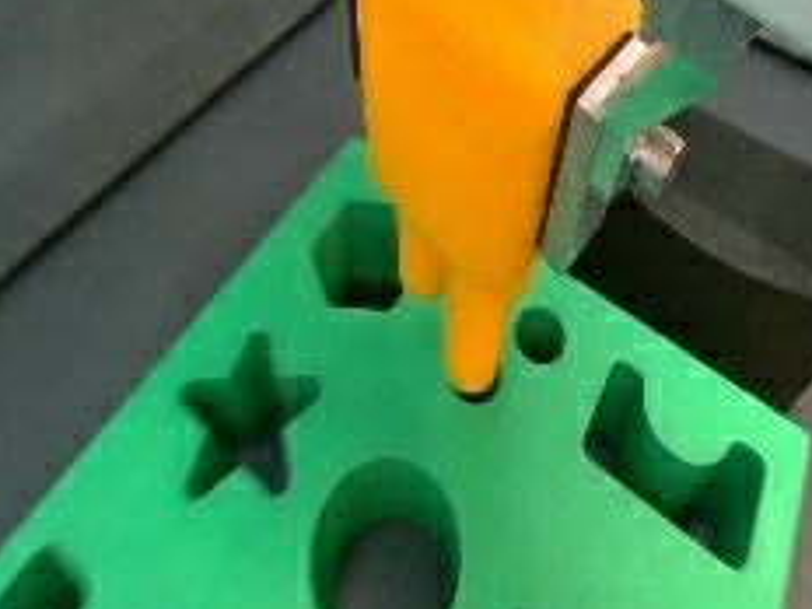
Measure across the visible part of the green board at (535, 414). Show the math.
Physical span: about 26.1 cm
Edges: (117, 414), (775, 414)
Span in pixels = 775 - 117 = 658 px
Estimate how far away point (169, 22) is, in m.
0.368
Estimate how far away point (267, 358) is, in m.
0.248
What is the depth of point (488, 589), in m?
0.185
